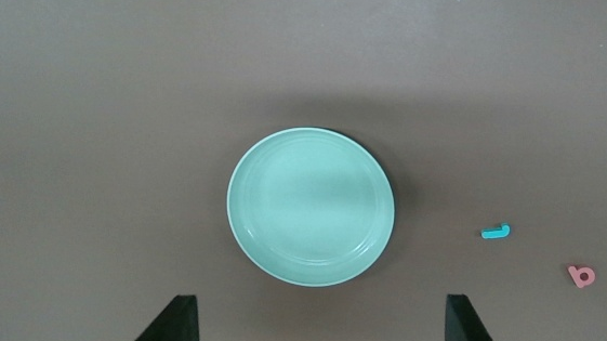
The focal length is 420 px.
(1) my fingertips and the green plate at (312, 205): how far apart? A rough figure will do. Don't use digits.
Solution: Thirty-five centimetres
